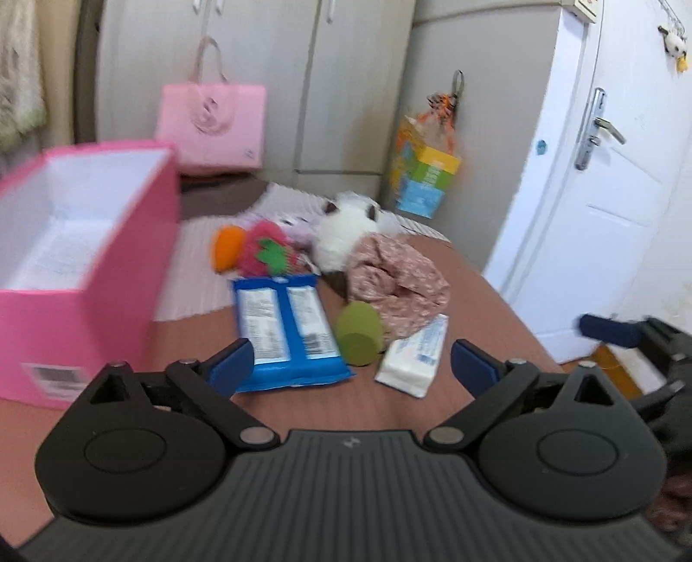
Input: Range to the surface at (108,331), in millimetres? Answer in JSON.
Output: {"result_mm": 139}
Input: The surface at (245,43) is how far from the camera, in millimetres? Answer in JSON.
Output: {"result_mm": 774}
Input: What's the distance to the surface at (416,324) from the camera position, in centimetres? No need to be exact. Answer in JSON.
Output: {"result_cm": 26}
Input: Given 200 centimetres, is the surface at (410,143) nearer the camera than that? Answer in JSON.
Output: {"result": true}
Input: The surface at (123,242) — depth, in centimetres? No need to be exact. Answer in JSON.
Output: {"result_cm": 17}
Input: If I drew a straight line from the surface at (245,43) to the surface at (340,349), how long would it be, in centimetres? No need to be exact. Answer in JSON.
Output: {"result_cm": 97}
